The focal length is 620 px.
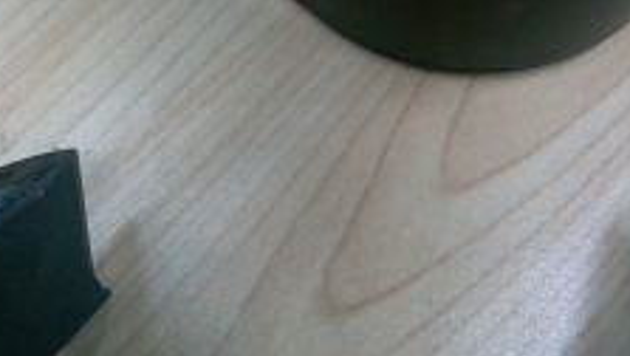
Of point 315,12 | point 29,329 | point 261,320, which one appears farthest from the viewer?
point 315,12

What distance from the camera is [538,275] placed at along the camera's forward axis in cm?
9.6

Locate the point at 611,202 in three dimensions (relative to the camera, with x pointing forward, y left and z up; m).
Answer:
(0.100, -0.049, -0.004)

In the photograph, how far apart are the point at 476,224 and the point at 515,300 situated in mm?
13

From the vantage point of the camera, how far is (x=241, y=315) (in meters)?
0.094

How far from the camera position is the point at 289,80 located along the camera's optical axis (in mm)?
110

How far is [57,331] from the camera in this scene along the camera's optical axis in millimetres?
78

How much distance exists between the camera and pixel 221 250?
0.098m

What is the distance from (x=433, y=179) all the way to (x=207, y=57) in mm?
46

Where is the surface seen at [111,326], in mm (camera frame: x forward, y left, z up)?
(94, 31, -22)

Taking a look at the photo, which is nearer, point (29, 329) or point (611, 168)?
point (29, 329)

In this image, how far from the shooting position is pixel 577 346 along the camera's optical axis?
0.091 meters

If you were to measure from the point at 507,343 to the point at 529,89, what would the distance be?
0.149 ft

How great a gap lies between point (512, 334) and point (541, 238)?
16 mm

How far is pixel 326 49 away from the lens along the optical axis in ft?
0.370

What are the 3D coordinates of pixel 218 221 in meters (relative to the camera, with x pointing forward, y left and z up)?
(0.100, 0.015, -0.007)

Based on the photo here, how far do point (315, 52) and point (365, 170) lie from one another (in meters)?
0.025

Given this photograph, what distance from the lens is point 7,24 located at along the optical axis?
116mm

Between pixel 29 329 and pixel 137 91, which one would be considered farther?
pixel 137 91

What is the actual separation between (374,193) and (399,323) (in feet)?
0.070

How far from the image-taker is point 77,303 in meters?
0.084

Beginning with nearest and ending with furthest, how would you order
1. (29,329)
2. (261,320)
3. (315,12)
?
(29,329), (261,320), (315,12)

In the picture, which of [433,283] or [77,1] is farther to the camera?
[77,1]
